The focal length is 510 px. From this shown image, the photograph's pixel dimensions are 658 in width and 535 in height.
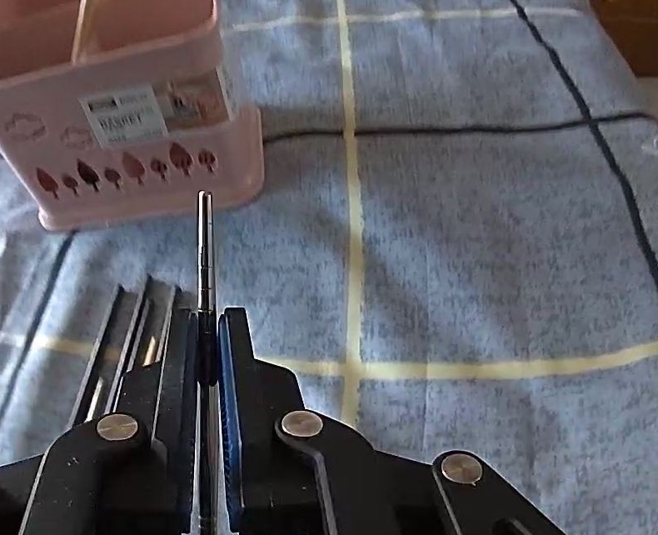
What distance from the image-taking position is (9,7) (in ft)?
0.787

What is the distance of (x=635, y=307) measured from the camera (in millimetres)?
221

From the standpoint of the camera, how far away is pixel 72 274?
0.866 feet

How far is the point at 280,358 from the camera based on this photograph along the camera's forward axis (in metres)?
0.228

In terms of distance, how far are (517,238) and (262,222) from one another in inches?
5.39

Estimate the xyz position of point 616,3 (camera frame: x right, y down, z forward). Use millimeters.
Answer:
(920, -714, 1216)

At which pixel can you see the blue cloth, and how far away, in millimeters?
[456,221], 262 millimeters

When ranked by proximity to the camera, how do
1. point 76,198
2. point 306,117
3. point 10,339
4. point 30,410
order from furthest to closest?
point 306,117 > point 76,198 > point 10,339 > point 30,410

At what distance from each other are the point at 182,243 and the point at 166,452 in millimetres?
208

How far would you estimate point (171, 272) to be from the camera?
263 mm

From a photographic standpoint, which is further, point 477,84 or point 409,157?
point 477,84

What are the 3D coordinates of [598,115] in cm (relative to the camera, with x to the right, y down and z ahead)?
(18.6, -9.0, 29.9)

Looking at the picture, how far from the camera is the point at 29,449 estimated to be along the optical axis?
204mm

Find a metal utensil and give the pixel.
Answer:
[206, 246]

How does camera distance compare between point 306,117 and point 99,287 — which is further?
point 306,117

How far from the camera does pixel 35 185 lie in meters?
0.264

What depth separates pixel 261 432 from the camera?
0.084m

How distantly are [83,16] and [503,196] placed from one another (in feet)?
0.793

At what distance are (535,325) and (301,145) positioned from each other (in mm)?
174
